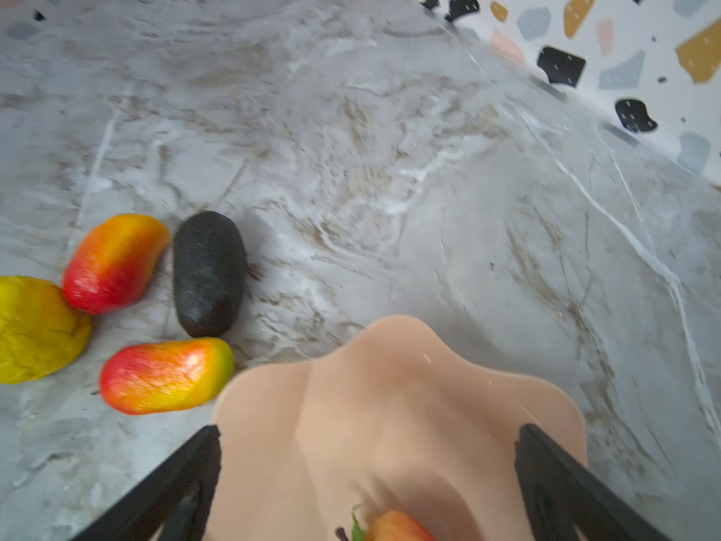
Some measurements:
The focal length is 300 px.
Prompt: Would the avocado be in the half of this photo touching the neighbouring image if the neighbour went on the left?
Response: yes

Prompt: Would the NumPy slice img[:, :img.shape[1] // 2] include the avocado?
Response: yes

